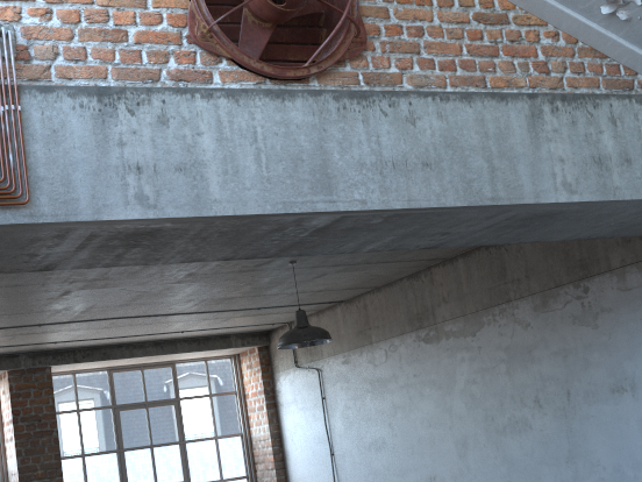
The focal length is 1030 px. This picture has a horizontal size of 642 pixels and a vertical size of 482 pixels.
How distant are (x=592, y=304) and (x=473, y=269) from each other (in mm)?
1593

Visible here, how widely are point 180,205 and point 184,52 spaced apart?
861mm

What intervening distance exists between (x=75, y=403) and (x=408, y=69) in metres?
9.08

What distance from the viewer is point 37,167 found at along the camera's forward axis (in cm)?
469

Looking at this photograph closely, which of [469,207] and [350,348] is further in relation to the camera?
[350,348]

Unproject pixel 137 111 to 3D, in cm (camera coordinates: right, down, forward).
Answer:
(-89, -63, 499)

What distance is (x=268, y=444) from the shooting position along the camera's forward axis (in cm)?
1401

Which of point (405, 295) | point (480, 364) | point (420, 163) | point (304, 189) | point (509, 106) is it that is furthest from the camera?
point (405, 295)

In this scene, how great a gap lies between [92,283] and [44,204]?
4.23 meters

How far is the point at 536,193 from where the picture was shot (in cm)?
602

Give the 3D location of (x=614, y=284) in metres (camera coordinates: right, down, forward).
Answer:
(2.34, 0.36, 8.49)

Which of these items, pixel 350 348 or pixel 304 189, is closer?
pixel 304 189

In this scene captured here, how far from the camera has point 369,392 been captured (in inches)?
468

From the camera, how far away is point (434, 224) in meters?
6.13

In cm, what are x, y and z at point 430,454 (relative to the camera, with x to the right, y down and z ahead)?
(115, 224, 1085)

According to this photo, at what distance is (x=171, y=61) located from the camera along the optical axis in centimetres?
527

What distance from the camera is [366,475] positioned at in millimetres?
12017

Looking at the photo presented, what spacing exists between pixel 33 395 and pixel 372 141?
8363mm

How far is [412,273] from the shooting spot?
1102 centimetres

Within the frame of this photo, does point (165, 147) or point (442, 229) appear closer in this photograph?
point (165, 147)

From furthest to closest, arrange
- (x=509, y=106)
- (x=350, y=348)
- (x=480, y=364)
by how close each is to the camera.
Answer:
1. (x=350, y=348)
2. (x=480, y=364)
3. (x=509, y=106)

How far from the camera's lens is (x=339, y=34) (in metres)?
5.85

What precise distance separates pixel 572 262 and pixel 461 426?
2.34 meters
